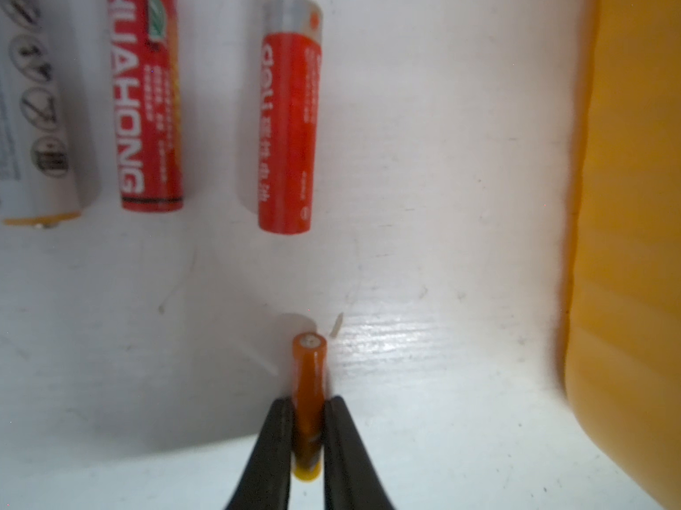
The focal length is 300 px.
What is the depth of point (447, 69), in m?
0.08
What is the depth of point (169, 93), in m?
0.06
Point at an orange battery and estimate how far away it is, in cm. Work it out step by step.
Location: (308, 370)
Endpoints: (309, 332), (309, 481)
Apparent size = 481 − 332 = 149 px
Actual size ≈ 4.4 cm
Distance from the camera = focal length × actual size ÷ apparent size = 300 × 4.4 ÷ 149 = 8.9 cm
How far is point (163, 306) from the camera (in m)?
0.08
